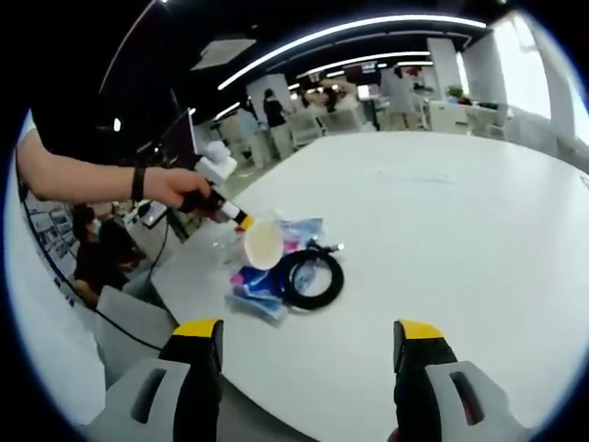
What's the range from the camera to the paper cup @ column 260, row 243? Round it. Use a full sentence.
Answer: The camera sees the paper cup @ column 260, row 243 at a depth of 29cm.
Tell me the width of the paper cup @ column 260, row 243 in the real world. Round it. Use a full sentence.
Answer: In reality, the paper cup @ column 260, row 243 is 7cm wide.
